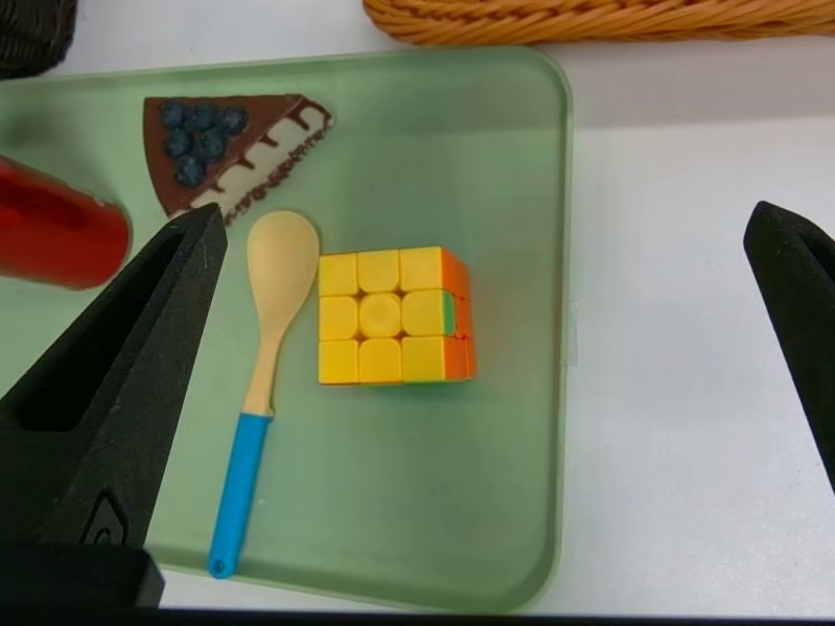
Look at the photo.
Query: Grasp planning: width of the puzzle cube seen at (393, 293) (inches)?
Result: 2.7in
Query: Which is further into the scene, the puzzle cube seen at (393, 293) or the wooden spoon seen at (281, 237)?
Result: The wooden spoon
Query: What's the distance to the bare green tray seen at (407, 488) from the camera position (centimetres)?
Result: 32.0cm
